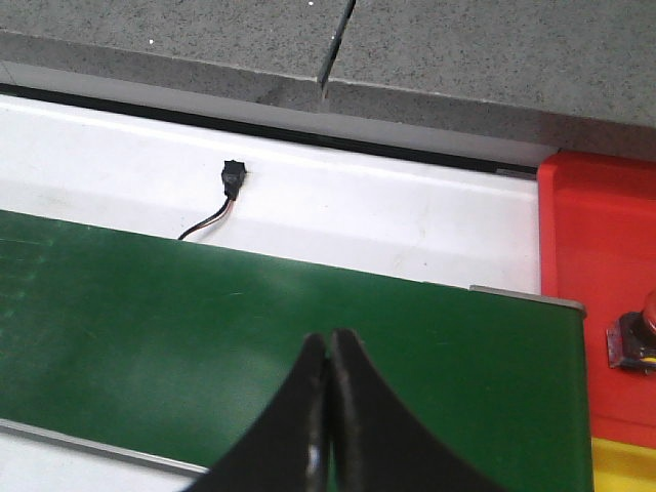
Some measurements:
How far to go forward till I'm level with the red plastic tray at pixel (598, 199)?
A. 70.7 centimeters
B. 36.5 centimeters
B.
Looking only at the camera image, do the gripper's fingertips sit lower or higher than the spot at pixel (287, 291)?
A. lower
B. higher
A.
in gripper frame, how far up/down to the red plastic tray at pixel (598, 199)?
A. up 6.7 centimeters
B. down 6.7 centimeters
B.
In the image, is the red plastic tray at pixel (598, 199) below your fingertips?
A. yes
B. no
B.
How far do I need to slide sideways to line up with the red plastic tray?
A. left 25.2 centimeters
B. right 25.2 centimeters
B.
